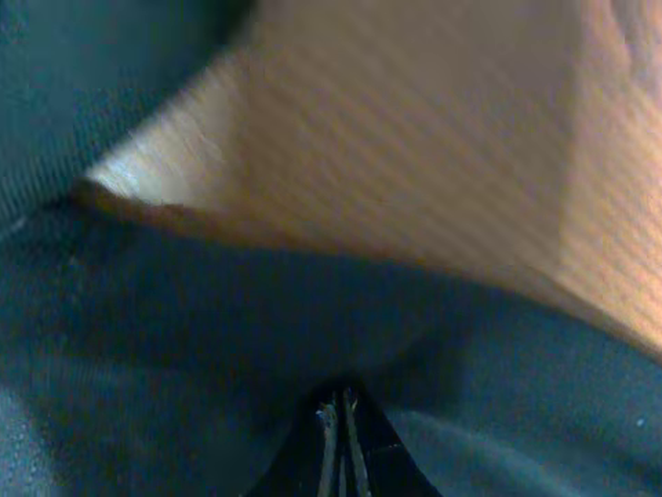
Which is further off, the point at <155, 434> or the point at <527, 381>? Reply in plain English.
Of the two, the point at <155, 434> and the point at <527, 381>, the farther is the point at <527, 381>.
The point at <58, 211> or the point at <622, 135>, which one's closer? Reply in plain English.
In this photo, of the point at <622, 135> and the point at <58, 211>, the one closer to the camera is the point at <58, 211>.
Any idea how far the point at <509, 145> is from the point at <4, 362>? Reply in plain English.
The point at <509, 145> and the point at <4, 362> sit about 10.5 centimeters from each other.
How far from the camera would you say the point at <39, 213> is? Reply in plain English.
The depth of the point at <39, 213> is 7.6 centimeters.
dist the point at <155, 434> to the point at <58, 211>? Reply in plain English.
The 3D distance between the point at <155, 434> and the point at <58, 211> comes to 4.6 centimeters.
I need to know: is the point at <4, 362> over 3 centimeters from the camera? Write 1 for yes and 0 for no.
1
